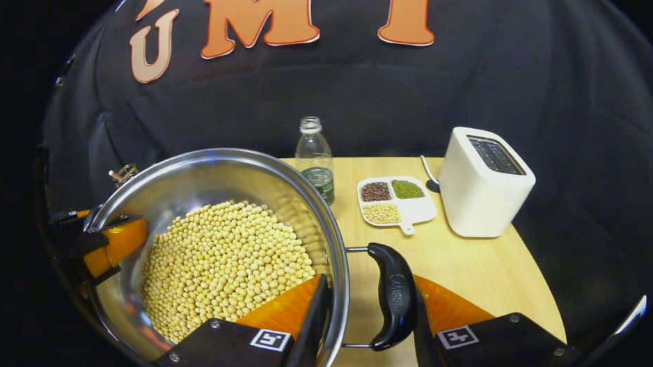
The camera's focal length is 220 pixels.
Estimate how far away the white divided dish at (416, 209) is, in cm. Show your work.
Real size ~ 15.5 cm
Opposite edges: (359, 205), (434, 205)
Size in pixels = 434 - 359 = 75 px
Depth = focal length * real size / size in pixels = 220 * 15.5 / 75 = 45.5 cm
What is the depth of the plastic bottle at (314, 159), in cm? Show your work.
Real size ~ 5.4 cm
Opposite edges: (296, 161), (332, 159)
Size in pixels = sqrt((332 - 296)**2 + (161 - 159)**2) = 36 px
Depth = focal length * real size / size in pixels = 220 * 5.4 / 36 = 33.0 cm
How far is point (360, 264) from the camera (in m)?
0.333
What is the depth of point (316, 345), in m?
0.077
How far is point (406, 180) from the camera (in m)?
0.517
